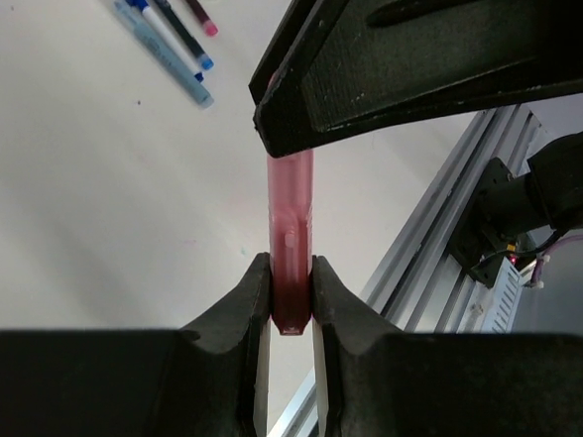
From the viewpoint of this photo, the surface at (431, 283) is 38.3 centimeters away.
The depth gap between the surface at (184, 106) and the farther surface at (520, 213) is 10.9 centimeters.
The camera's distance to the surface at (526, 288) comes out to 46.3 centimeters.
The surface at (205, 294) lies at roughly 26.5 centimeters from the camera.
Measured in 3D, the distance from the surface at (184, 106) to the surface at (526, 288) is 44.0 centimeters.
